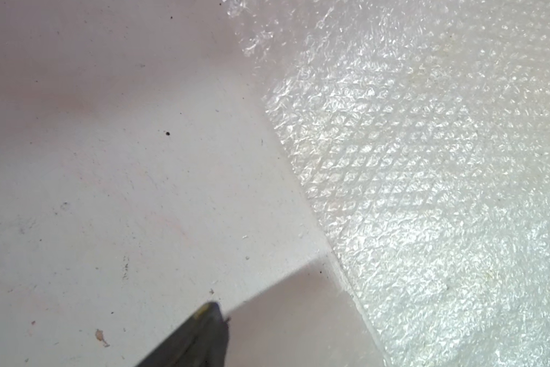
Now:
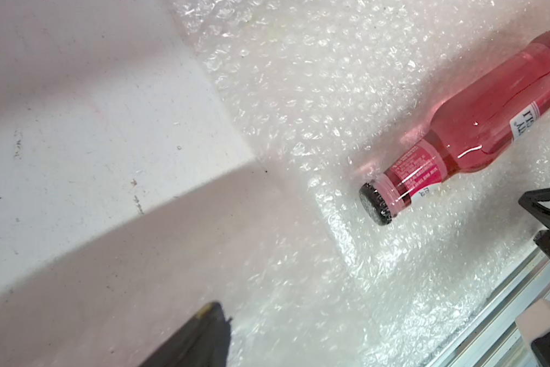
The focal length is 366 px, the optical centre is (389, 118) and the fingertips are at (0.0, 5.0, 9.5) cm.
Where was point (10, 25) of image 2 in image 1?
[121, 172]
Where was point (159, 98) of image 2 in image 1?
[233, 216]
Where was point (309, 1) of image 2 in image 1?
[382, 114]
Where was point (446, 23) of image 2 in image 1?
[504, 116]
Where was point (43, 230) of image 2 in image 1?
[142, 337]
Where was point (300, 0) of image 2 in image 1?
[375, 113]
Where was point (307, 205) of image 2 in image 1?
[356, 312]
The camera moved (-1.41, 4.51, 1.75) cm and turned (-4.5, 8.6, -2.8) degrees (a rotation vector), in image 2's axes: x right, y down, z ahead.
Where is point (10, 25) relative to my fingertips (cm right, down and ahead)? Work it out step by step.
In image 1: (121, 172)
Lens distortion: small
With the camera's turn undone = (121, 172) rotated by (4.5, -8.6, 2.8) degrees = (26, 132)
Parallax in y = 132 - 25 = 107 px
Pixels from centre = 132 - 118 = 14 px
Depth = (focal length × move down - pixels from centre × move ahead) / parallax = (366 × 4.51 - 14 × 1.75) / 107 = (1650.66 - 24.5) / 107 = 1626.16 / 107 = 15.2 cm
Right of the camera ≈ -15.9 cm
Down from the camera ≈ -3.6 cm
Offset = (right, down, depth) - fingertips = (-15.9, -3.6, 15.2) - (0.0, 5.0, 9.5) = (-15.9, -8.6, 5.7) cm
Between the fingers? no
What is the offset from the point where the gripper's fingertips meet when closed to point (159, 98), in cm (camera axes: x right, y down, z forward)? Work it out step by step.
In image 1: (233, 216)
Lens distortion: small, but non-square pixels can throw off triangulation
Estimated depth ≈ 18.9 cm
Right of the camera = (x - centre x) × depth / focal length = (159 - 389) × 18.9 / 366 = -11.9 cm
Down from the camera = (y - centre y) × depth / focal length = (98 - 118) × 18.9 / 366 = -1.0 cm
Offset = (right, down, depth) - fingertips = (-11.9, -1.0, 18.9) - (0.0, 5.0, 9.5) = (-11.9, -6.0, 9.4) cm
Between the fingers? no
